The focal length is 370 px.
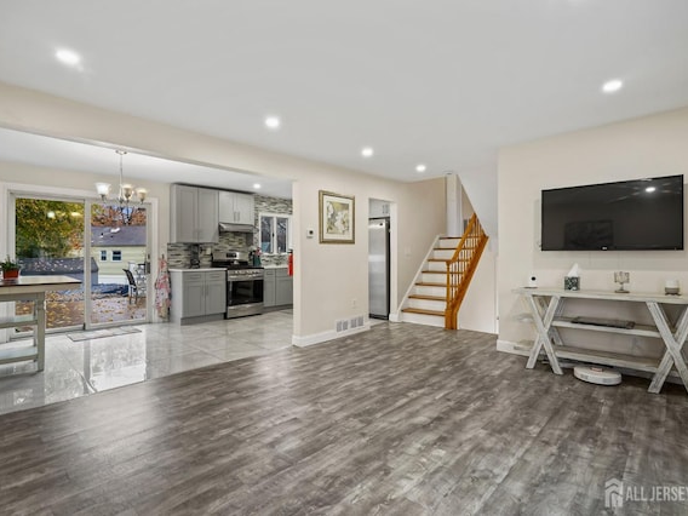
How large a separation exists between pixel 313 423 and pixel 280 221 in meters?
6.32

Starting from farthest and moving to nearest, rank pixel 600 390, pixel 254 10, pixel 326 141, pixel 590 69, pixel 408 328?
pixel 408 328 > pixel 326 141 > pixel 600 390 > pixel 590 69 > pixel 254 10

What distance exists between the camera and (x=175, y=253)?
268 inches

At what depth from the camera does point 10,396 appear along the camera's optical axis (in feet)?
10.3

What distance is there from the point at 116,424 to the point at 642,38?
4.30 metres

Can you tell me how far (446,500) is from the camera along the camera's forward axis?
1.79 m

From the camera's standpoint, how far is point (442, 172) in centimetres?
578

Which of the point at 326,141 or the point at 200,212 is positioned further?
the point at 200,212

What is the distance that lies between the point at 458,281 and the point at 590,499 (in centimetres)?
468

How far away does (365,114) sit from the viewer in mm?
3438

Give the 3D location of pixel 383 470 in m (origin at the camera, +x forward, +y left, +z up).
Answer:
(2.05, -0.22, -1.19)

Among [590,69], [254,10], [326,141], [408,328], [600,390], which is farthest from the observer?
[408,328]

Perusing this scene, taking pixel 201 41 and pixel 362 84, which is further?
pixel 362 84

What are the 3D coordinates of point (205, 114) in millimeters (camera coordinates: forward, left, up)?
(3377, 1279, 1326)

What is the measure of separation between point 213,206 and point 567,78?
5967 mm

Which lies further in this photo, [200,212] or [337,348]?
[200,212]

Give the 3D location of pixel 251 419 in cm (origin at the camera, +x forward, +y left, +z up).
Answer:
(271, 69, -120)

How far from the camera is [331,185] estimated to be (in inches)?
211

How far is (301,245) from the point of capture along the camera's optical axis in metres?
4.88

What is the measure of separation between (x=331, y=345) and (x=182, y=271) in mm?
3121

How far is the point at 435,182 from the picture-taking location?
25.0ft

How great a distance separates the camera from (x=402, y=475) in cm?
200

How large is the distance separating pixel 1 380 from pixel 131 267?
320 centimetres
